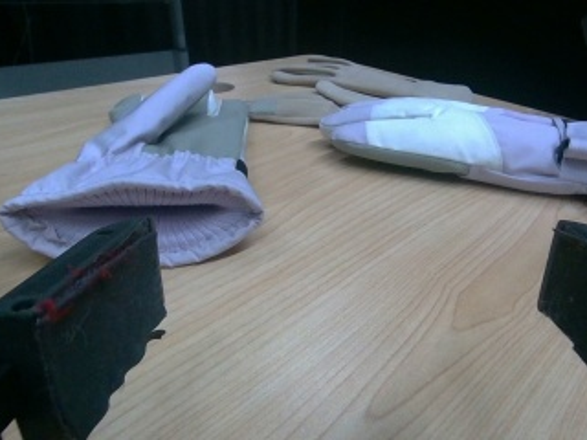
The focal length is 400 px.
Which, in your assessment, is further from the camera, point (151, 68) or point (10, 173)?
point (151, 68)

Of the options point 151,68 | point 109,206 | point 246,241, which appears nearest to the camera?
point 109,206

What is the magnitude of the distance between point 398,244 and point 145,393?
0.471ft

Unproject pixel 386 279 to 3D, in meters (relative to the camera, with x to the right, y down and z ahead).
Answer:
(0.046, 0.030, 0.196)

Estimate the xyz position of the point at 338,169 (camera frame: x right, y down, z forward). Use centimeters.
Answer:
(3.4, -3.8, 30.0)

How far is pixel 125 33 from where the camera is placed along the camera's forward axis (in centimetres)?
99.4

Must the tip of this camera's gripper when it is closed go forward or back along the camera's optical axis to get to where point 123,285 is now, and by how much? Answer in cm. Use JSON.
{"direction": "back", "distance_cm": 3.5}

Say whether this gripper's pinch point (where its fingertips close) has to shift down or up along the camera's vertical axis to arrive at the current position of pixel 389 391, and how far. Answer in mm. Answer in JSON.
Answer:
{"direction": "down", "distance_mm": 56}

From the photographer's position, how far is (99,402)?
0.233ft

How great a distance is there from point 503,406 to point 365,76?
0.41 meters

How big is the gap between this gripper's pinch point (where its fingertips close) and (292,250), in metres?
0.10

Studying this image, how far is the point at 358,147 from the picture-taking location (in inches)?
11.29

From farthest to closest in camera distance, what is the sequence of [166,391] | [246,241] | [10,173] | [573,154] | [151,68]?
[151,68] > [10,173] > [573,154] > [246,241] > [166,391]

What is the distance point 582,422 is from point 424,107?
8.74 inches

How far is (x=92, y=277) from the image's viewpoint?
2.70 inches

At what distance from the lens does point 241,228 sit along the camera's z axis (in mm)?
204

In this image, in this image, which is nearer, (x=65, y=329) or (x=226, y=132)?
(x=65, y=329)

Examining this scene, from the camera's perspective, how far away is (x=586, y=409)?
0.14 meters

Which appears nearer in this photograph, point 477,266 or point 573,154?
point 477,266

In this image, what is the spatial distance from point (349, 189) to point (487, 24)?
1.670ft

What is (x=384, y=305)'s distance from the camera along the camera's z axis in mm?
181

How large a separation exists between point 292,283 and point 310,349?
0.133 feet

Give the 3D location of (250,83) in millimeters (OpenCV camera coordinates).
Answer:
(-53, -170, 500)

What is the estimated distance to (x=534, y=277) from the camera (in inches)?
7.78

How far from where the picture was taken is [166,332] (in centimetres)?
16.7

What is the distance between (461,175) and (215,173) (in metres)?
0.17

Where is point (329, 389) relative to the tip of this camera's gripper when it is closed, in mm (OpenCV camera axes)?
(-2, 55, 32)
